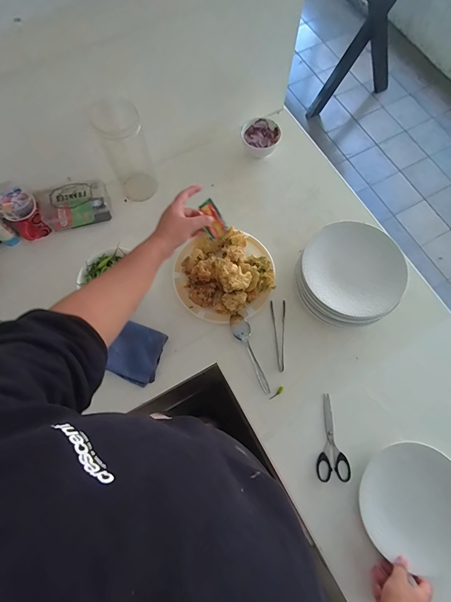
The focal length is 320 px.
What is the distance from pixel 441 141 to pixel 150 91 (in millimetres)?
2020

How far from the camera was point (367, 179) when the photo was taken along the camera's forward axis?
1837 millimetres

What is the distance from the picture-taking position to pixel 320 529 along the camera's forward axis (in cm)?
58.7

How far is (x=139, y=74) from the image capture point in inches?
25.64

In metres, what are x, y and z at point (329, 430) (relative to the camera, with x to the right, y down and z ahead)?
(0.204, 0.254, 0.638)

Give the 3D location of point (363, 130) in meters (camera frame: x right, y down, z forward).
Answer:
(0.871, -1.075, 2.039)

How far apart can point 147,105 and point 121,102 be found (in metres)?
0.066

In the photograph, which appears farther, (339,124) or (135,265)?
(339,124)

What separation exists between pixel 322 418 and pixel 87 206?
68.5 centimetres

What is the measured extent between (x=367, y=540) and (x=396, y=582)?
7.0 centimetres

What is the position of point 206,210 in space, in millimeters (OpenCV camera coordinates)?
(-34, -165, 588)

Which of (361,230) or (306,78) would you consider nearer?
(361,230)

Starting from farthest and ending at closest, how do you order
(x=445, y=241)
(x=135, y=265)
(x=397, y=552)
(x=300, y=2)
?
(x=445, y=241), (x=300, y=2), (x=397, y=552), (x=135, y=265)

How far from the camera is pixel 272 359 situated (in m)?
0.676

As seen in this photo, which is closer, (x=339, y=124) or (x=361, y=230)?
(x=361, y=230)

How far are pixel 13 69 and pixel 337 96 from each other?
2.175m

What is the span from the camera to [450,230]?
174.7 centimetres

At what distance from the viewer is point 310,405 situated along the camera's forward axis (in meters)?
0.648

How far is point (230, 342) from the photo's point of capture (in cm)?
67.8

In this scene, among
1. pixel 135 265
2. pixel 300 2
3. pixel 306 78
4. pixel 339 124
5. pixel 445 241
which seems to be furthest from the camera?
pixel 306 78

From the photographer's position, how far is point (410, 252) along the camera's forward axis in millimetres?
1716

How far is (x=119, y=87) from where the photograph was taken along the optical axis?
642 mm

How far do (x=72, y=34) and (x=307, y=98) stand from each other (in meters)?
2.355
